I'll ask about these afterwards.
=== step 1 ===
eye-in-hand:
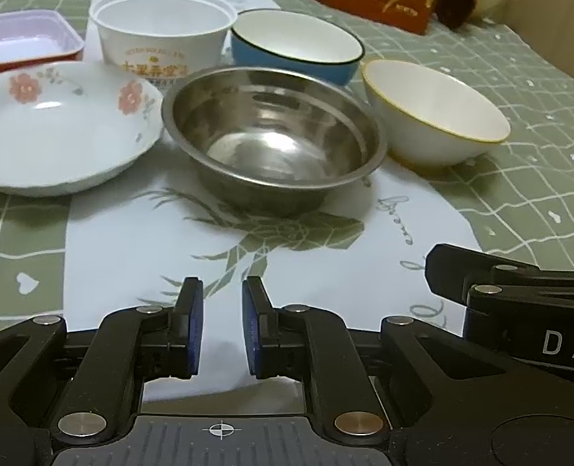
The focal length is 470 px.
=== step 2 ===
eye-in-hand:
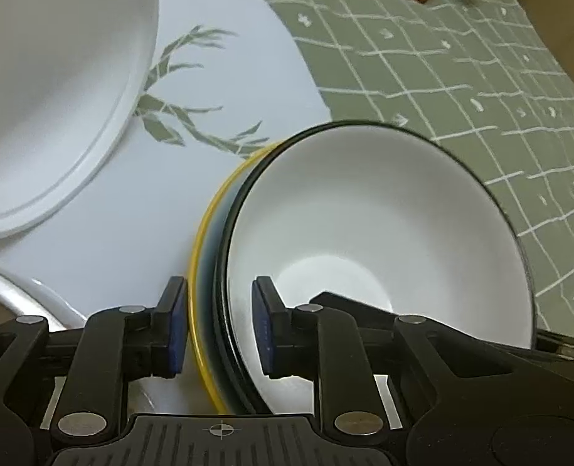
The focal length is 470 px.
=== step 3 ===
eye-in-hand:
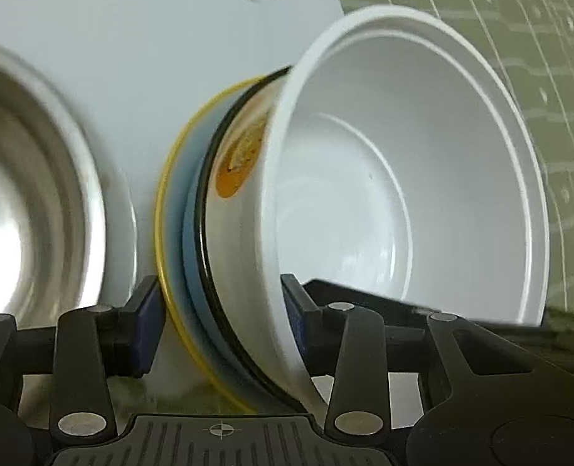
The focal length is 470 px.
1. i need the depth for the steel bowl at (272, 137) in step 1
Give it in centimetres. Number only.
38.4
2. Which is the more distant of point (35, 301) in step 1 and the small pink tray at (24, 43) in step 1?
small pink tray at (24, 43) in step 1
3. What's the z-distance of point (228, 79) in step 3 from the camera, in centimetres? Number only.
24.7
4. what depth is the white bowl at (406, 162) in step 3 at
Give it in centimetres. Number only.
20.8
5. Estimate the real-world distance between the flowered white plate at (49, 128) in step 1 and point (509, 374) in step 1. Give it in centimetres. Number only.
37.8
